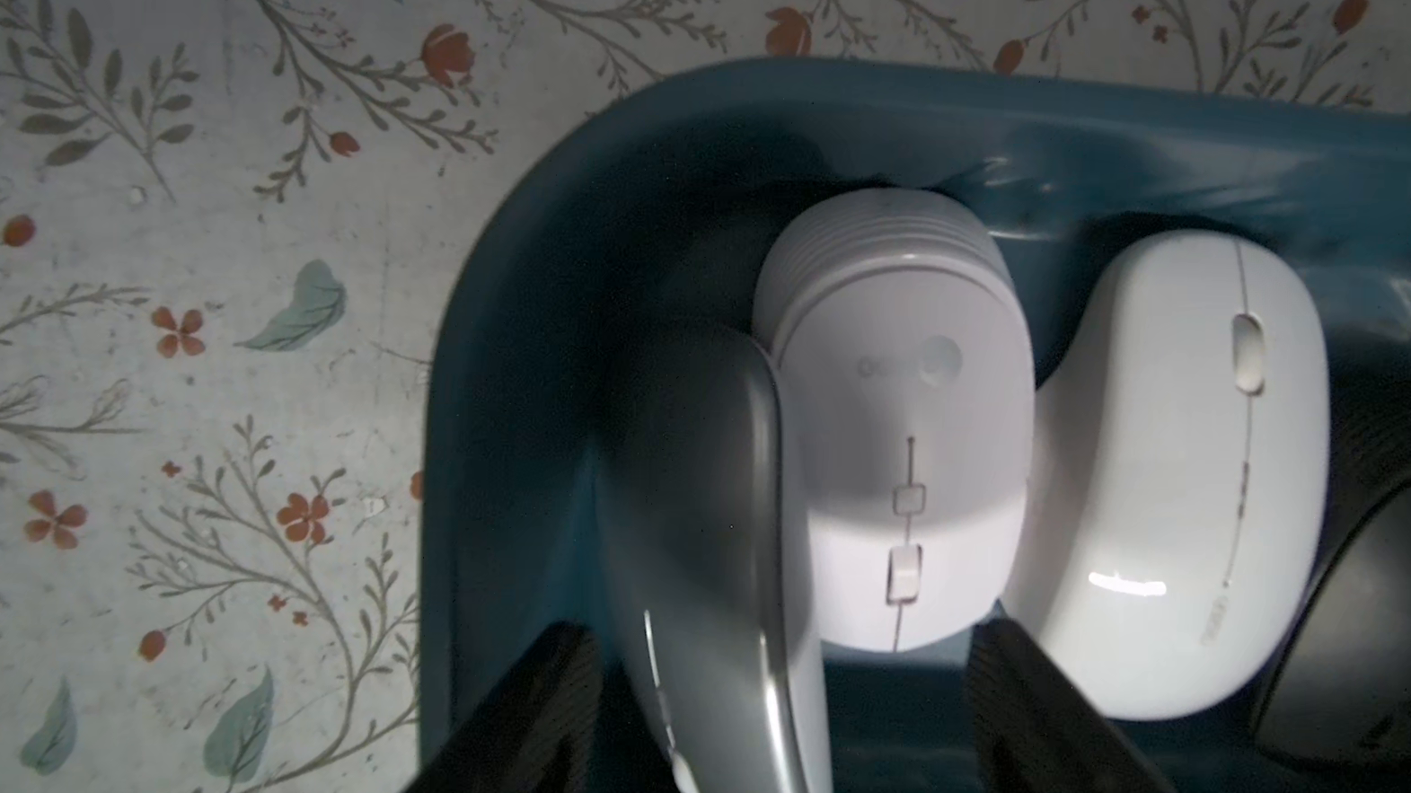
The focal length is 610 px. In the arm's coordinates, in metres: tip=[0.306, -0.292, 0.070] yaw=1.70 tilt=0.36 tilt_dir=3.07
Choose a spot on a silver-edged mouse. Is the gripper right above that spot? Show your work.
Silver-edged mouse: at (715, 562)
Where the gripper would land: (771, 624)
Error right in the image: about -0.009 m
Error up in the image: about 0.009 m
Image right, in the arm's axes = (cos(yaw), sin(yaw)) = (cos(1.70), sin(1.70)) = (-0.129, 0.992)
Image up, in the arm's axes = (-sin(yaw), cos(yaw)) = (-0.992, -0.129)
Move = error right * image right + error up * image up = -0.009 * (-0.129, 0.992) + 0.009 * (-0.992, -0.129) = (-0.008, -0.010) m
Goal = tip + move = (0.306, -0.292) + (-0.008, -0.010) = (0.298, -0.302) m
Distance to move = sqrt((-0.008)^2 + (-0.010)^2) = 0.013 m
Lined up (within 0.02 m)? 0.013 < 0.02, so yes
